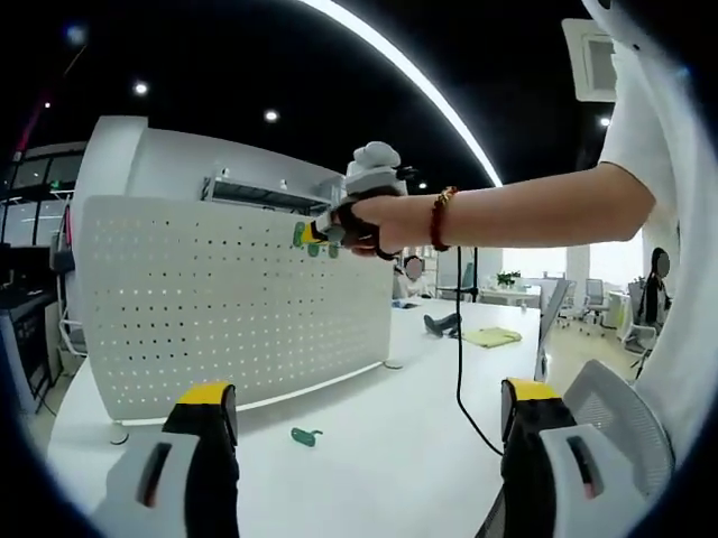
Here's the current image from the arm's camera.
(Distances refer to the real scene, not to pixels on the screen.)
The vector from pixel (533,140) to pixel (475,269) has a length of two hundred forty-seven centimetres.
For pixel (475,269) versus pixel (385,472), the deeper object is pixel (475,269).
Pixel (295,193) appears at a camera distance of two hundred forty-eight centimetres.
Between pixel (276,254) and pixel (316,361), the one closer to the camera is pixel (276,254).
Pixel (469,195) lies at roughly twenty centimetres from the camera.
